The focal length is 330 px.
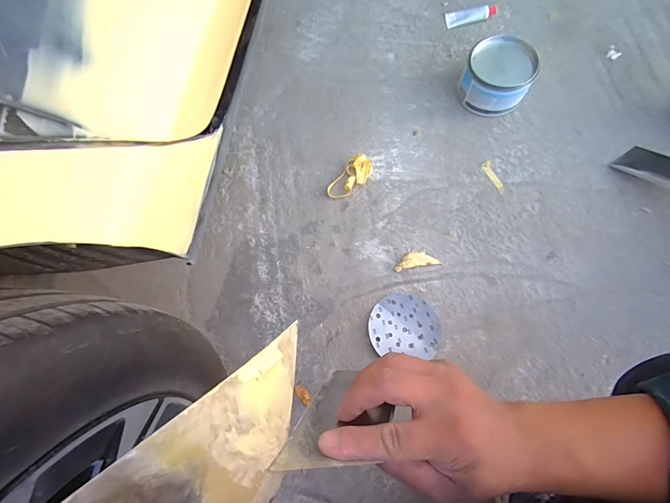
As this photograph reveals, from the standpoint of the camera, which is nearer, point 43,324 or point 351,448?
point 351,448

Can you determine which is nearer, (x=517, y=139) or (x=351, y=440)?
(x=351, y=440)

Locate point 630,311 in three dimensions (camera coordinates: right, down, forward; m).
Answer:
(0.593, 0.119, 0.665)

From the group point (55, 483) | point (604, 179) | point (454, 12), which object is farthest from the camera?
point (454, 12)

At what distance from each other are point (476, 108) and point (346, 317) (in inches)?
22.68

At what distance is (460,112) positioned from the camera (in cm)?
80.7

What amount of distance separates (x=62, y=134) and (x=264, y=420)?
22.4cm

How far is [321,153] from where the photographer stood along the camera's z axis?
0.799m

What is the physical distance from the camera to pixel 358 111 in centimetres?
83.1

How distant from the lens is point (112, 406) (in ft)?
0.944

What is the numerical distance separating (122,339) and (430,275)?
561mm

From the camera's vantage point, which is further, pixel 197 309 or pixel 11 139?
pixel 197 309

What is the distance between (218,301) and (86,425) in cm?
44.3

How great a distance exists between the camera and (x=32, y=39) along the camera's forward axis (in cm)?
19.0

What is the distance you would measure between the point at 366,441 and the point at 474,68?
2.641 feet

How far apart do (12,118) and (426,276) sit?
2.119 ft

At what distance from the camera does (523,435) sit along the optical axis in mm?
249

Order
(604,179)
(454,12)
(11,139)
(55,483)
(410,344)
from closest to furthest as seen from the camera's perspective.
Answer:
(11,139)
(55,483)
(410,344)
(604,179)
(454,12)

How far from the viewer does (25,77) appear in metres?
0.187

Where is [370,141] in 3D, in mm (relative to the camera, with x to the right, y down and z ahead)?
(85, -265, 804)

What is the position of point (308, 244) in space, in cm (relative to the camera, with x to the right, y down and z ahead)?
(-5.9, -1.4, 73.0)

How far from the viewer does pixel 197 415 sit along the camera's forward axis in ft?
0.513

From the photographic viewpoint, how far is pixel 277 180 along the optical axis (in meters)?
0.786
